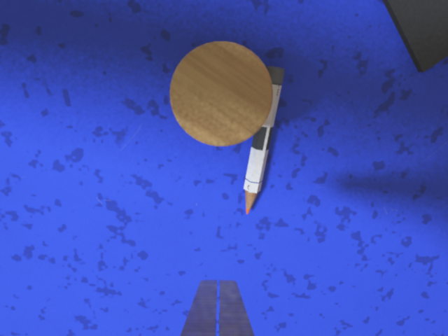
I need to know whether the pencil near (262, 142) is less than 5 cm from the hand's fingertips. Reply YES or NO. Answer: NO
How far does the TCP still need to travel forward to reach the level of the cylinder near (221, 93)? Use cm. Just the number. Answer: 5.0
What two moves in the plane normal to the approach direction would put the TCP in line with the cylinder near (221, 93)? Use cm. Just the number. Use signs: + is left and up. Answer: (-0.1, +5.5)
